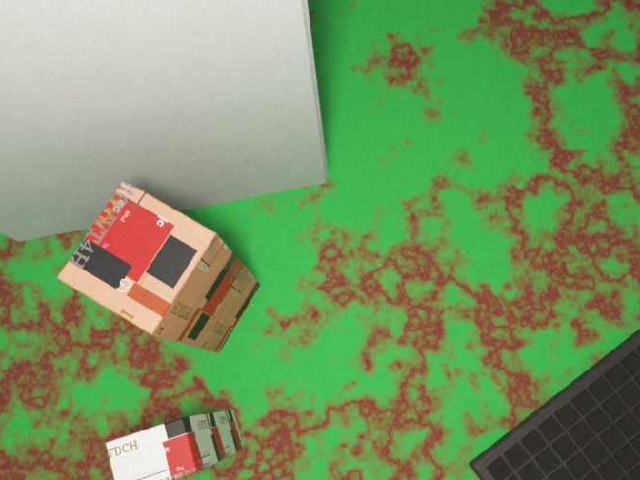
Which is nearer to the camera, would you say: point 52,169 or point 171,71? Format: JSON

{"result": "point 171,71"}

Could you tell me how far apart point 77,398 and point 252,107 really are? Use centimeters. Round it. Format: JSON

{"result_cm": 33}

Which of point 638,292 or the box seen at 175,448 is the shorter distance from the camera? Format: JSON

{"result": "box seen at 175,448"}

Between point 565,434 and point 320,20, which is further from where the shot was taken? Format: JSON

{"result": "point 320,20"}

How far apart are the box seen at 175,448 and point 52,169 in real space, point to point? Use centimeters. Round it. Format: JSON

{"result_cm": 22}

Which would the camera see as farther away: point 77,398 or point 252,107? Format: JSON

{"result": "point 77,398"}

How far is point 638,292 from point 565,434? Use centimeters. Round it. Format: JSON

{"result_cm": 15}

